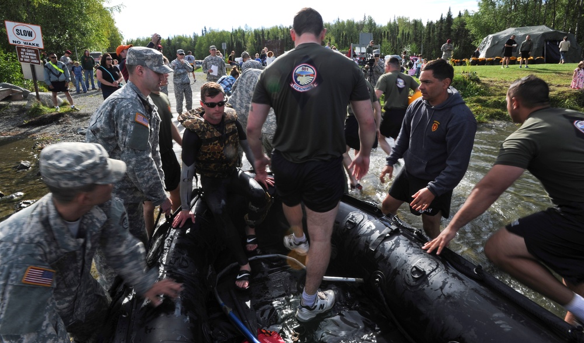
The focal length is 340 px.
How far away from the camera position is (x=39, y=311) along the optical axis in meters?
1.51

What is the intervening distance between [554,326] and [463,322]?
500 mm

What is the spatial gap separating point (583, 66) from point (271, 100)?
1542cm

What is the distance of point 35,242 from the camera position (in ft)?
4.98

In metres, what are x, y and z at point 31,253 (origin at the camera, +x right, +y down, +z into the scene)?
(-1.13, 0.36, 1.49)

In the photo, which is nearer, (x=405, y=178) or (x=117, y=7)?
(x=405, y=178)

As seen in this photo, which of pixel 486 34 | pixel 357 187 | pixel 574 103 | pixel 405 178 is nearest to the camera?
pixel 405 178

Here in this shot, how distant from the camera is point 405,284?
268cm

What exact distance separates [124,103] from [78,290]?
1401 millimetres

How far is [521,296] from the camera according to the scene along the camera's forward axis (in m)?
2.30

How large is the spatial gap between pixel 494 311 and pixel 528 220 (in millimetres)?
735

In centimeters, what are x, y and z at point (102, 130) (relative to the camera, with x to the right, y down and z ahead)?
(-149, -32, 271)

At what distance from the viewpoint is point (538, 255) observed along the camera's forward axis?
7.96 feet

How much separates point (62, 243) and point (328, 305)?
6.48 feet

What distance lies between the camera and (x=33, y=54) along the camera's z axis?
1186 centimetres

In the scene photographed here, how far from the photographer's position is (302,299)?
2767 mm

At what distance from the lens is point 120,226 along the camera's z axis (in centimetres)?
198

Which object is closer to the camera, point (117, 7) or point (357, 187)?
point (357, 187)

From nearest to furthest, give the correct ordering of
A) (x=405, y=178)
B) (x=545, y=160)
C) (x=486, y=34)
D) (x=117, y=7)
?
(x=545, y=160), (x=405, y=178), (x=117, y=7), (x=486, y=34)

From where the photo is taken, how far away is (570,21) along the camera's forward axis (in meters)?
43.3

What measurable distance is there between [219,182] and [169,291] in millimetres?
1451

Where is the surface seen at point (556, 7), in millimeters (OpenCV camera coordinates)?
(34629, -21469, 45042)

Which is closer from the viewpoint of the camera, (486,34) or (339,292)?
(339,292)
